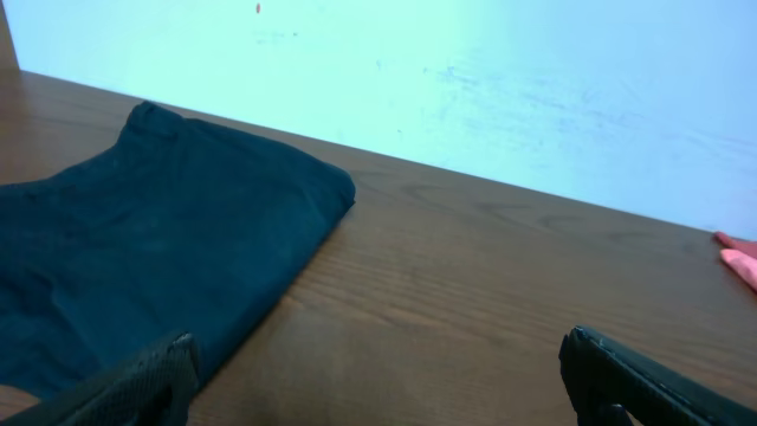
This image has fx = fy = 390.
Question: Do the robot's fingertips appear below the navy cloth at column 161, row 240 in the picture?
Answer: Yes.

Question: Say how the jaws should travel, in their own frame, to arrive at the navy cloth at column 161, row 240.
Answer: 6.7 inches to the left, 3.1 inches down, 7.4 inches forward.

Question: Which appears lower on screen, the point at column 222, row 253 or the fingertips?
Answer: The fingertips.

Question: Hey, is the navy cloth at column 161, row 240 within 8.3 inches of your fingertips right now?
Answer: No.

